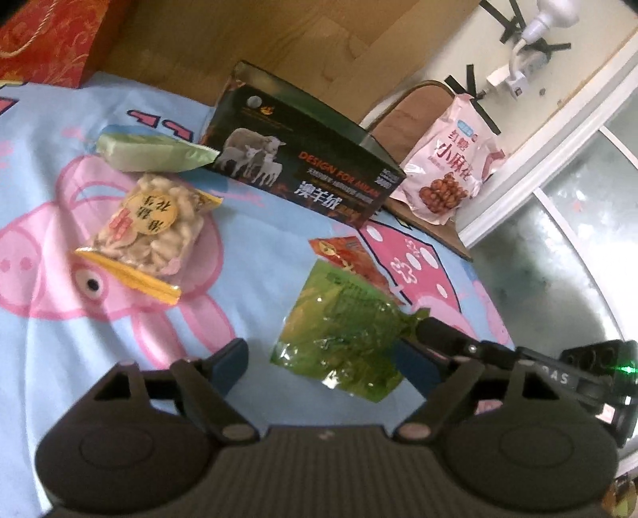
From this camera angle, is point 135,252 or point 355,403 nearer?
point 135,252

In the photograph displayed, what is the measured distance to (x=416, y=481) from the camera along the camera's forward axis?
0.043 metres

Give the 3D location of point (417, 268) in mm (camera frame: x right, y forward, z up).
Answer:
(118, 373, 6)

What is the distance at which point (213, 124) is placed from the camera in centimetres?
20.2

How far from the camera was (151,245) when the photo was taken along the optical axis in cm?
13.5

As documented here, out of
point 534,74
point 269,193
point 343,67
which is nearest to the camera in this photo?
point 269,193

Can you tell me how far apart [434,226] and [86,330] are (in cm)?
56.2

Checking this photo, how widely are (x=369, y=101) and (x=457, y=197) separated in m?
0.236

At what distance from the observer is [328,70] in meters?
0.357

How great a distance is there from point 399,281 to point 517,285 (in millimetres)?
468

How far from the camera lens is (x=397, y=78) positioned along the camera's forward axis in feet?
1.251

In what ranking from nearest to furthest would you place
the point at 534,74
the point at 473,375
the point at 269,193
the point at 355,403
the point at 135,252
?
the point at 473,375
the point at 135,252
the point at 355,403
the point at 269,193
the point at 534,74

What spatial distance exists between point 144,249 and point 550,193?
0.771m

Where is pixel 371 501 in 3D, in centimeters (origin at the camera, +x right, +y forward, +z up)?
(0.8, 4.0, -3.9)

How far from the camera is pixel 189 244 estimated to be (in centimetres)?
15.3

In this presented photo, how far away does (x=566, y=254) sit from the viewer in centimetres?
50.3

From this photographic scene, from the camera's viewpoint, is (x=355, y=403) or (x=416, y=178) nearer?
(x=355, y=403)

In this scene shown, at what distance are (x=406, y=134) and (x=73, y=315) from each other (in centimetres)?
52.6

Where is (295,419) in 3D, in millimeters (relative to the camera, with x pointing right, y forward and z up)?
(-17, 147, -79)

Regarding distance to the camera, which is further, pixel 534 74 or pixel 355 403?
pixel 534 74

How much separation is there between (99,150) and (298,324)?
175 mm

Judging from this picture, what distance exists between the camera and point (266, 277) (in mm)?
197

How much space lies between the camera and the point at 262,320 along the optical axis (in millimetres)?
175
